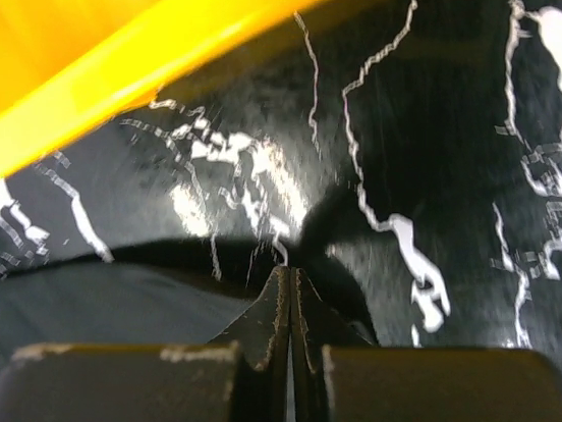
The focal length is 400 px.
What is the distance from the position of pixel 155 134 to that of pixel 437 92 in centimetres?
10.4

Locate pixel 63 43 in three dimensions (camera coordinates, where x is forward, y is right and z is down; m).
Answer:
(0.148, -0.079, -0.061)

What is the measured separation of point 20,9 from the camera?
0.147 meters

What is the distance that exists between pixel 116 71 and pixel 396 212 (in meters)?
0.100

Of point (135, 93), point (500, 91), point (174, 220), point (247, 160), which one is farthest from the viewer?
point (174, 220)

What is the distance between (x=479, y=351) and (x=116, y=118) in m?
0.159

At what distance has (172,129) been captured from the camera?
15.5 cm

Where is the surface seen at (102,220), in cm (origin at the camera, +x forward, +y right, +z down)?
(18.9, -8.4, 0.5)

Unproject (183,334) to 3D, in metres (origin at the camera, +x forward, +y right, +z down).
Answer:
(0.205, -0.050, 0.064)

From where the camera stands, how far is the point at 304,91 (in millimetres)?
133

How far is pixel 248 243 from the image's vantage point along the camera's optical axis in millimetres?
168

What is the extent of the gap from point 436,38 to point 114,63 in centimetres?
8.7

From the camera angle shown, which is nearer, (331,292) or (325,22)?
(325,22)

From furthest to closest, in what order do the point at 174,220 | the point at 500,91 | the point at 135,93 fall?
the point at 174,220 > the point at 500,91 > the point at 135,93

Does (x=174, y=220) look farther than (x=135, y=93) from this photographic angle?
Yes

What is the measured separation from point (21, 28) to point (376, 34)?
127 mm

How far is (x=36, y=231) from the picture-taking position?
20.8 centimetres

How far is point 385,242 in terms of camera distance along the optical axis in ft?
0.484

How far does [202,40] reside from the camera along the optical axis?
0.073m

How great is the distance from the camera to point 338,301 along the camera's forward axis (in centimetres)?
16.7

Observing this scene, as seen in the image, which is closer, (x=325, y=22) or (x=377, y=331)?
(x=325, y=22)

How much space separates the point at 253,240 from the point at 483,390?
13.8 cm

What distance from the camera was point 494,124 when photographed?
0.119 m
